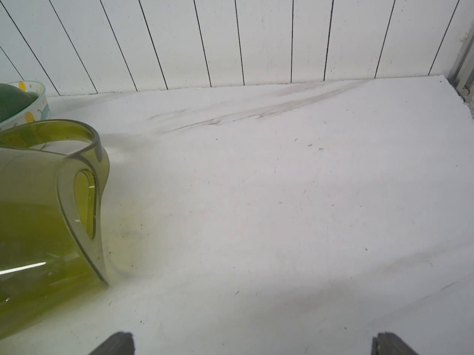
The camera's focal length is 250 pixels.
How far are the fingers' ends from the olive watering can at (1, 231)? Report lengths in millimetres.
153 mm
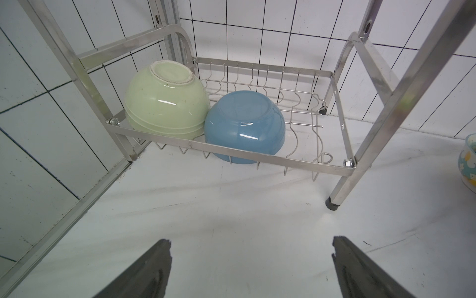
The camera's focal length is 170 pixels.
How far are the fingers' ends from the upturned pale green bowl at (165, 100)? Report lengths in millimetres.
158 mm
